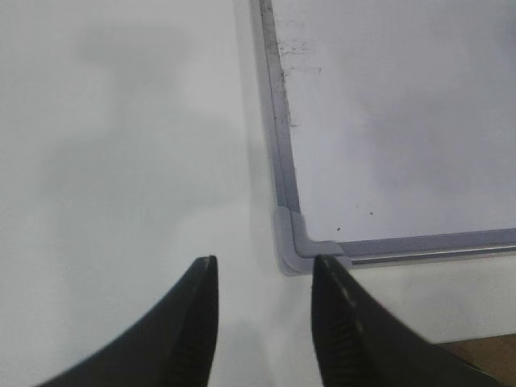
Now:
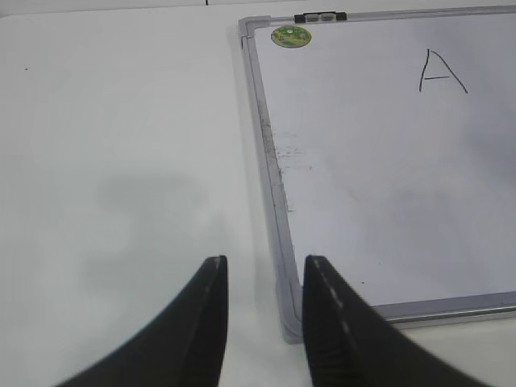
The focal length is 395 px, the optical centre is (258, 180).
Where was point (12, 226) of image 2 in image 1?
out of view
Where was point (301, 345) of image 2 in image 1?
[300, 278]
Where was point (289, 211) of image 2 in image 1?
[291, 126]
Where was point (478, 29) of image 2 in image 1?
out of view
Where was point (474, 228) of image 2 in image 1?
[501, 151]
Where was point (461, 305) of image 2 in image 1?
[475, 240]
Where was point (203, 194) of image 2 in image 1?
[189, 100]
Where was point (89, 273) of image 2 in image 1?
[60, 193]
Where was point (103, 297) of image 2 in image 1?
[79, 222]
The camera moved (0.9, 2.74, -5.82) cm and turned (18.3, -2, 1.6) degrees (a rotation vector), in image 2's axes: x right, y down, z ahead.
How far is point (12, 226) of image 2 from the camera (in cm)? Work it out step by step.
Match in image 1: out of view, so can't triangulate
Estimated depth ≈ 36.5 cm
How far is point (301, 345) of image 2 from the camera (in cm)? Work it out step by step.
Match in image 1: (300, 278)
Lens distortion: small
Without the rotation = (300, 278) rotated by (-18.3, 2, -1.6) degrees = (326, 428)
Shift in y = 428 − 345 = 83 px
Pixels from centre = 428 − 180 = 248 px
Depth = (focal length × move down − pixels from centre × move ahead) ÷ shift = (395 × 2.74 − 248 × (-5.82)) ÷ 83 = (1082.3 − (-1443.36)) ÷ 83 = 2525.66 ÷ 83 = 30.4 cm
